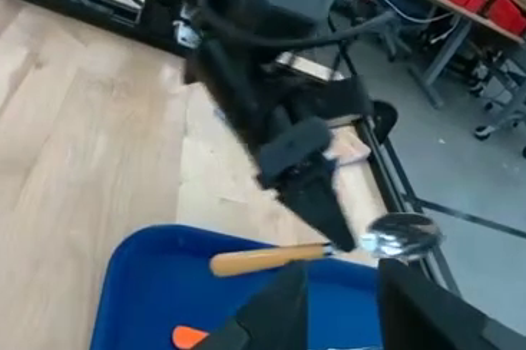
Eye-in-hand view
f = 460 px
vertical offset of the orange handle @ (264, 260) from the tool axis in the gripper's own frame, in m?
Down 0.149 m.
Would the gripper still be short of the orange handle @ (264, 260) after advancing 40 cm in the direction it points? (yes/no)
No.
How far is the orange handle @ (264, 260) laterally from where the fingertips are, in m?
Left 0.040 m.
